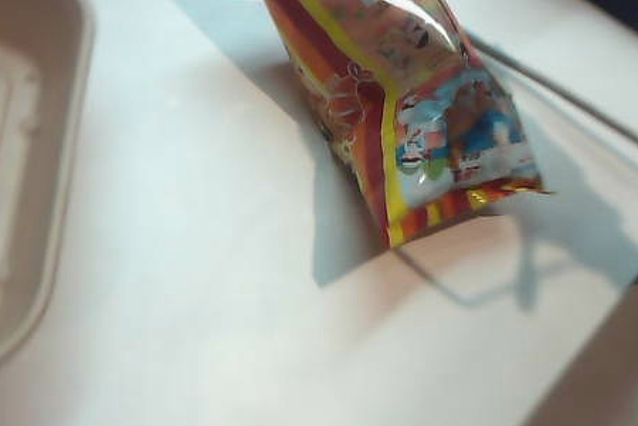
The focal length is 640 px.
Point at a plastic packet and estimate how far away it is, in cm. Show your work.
Pixel: (410, 110)
Edge pixels: (306, 94), (454, 19)
Span in pixels = √((454 - 306)² + (94 - 19)²) = 166 px
Actual span ≈ 8.5 cm
Depth = focal length · actual span / span in pixels = 640 · 8.5 / 166 = 32.8 cm
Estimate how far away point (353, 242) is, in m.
0.342
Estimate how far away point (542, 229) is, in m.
0.404
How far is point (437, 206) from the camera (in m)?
0.306
